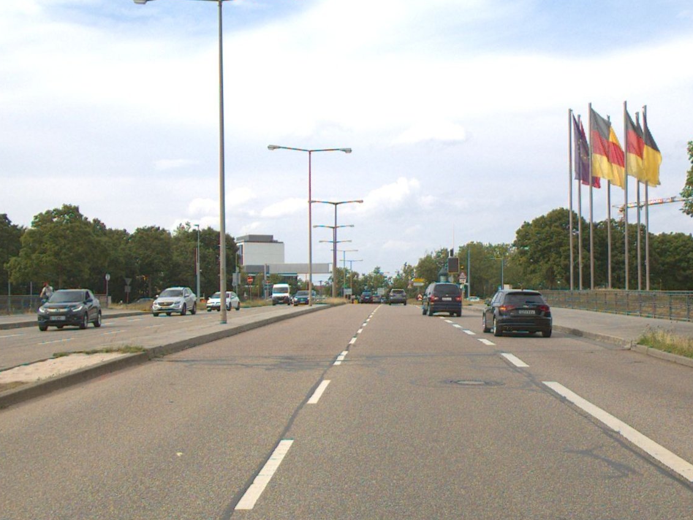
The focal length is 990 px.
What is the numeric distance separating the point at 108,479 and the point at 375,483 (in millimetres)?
2086

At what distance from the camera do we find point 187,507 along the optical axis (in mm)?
6915

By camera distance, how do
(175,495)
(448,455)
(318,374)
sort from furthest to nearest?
1. (318,374)
2. (448,455)
3. (175,495)

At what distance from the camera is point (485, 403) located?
41.4 ft

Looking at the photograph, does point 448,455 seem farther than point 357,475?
Yes

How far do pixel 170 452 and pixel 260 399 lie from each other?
4.04 meters

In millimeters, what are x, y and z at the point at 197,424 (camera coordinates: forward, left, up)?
(10783, 1599, -1694)

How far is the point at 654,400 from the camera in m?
13.2

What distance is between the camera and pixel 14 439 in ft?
32.0

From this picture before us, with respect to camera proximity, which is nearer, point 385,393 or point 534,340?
point 385,393

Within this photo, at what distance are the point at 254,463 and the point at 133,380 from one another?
723cm

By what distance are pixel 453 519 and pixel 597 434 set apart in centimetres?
409

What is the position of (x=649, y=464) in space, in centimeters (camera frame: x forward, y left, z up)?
(851, -267, -172)

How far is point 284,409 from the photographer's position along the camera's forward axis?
12022 millimetres

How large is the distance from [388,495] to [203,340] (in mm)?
17505

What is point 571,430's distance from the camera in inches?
411

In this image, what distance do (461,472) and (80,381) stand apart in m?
8.20

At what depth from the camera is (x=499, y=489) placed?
7.44m

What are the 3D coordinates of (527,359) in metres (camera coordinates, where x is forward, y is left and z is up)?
(20.14, -3.73, -1.95)

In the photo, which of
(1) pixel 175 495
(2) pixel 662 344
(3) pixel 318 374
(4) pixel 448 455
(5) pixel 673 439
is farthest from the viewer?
(2) pixel 662 344

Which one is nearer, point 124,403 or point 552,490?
point 552,490

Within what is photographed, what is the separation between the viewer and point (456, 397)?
13320 millimetres

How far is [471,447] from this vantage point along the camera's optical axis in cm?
925
